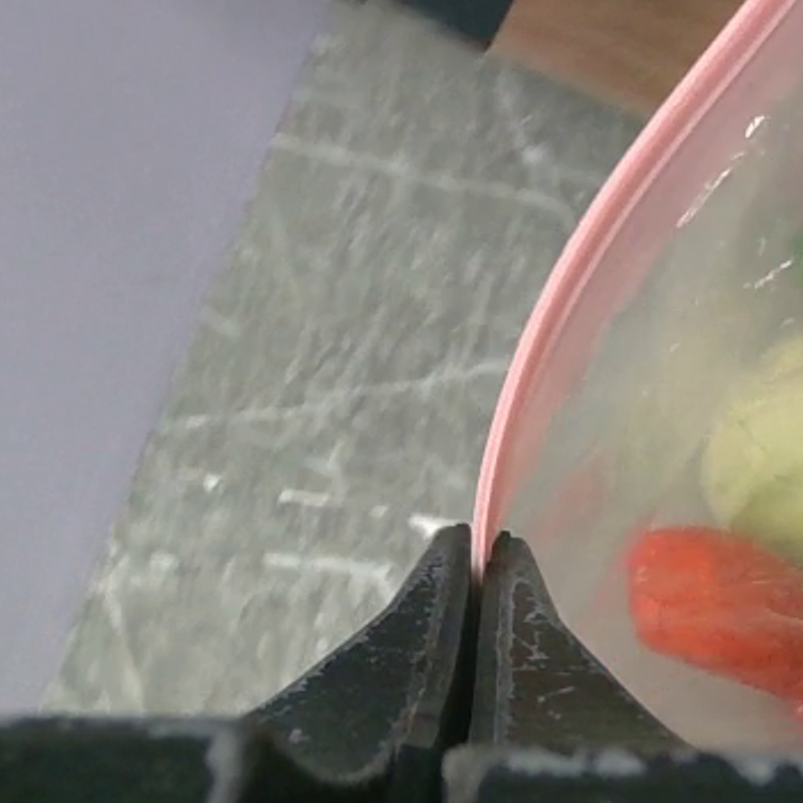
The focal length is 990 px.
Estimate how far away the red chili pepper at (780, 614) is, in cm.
18.1
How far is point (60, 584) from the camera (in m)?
0.672
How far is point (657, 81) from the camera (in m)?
0.546
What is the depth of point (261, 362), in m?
0.667
